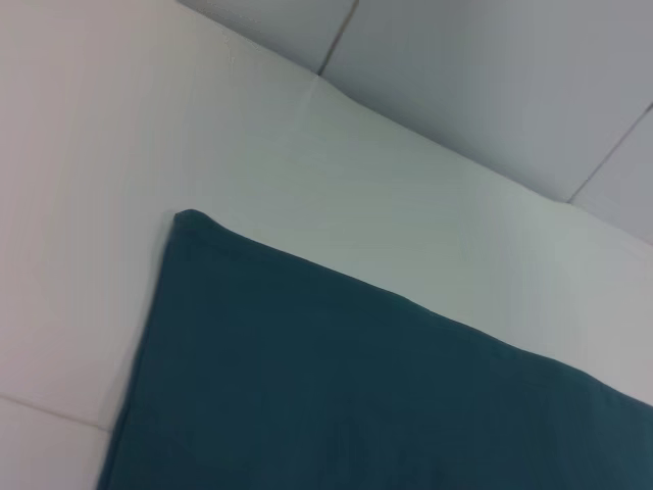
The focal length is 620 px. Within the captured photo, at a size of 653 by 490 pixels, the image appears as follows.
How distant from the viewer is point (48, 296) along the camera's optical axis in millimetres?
323

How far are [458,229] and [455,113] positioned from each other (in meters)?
0.21

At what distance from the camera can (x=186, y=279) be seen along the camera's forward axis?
37.3cm

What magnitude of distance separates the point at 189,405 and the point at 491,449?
196 millimetres

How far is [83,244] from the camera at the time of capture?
363mm

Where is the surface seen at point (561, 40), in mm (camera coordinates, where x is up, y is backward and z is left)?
(241, -722, -278)

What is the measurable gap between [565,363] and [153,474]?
1.221 feet

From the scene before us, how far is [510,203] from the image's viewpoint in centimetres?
74.2

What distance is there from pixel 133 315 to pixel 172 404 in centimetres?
6.1

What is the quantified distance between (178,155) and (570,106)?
0.52 metres

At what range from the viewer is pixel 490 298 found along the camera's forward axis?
21.46 inches

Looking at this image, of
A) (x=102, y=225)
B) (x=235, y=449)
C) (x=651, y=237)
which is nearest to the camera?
(x=235, y=449)

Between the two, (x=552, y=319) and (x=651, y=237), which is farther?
(x=651, y=237)

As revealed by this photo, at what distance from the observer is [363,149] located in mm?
661

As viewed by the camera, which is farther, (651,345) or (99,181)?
(651,345)

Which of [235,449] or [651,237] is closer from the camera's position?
[235,449]

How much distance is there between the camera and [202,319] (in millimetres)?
357

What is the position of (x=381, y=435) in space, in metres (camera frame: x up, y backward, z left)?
(-0.106, -0.357, -0.035)

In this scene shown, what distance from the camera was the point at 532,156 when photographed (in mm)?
805

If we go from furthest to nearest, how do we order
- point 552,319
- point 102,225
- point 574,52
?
point 574,52, point 552,319, point 102,225

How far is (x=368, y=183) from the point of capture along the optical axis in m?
0.61

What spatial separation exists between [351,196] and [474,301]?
14.4cm

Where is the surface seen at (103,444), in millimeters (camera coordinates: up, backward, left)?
(-86, -276, 95)
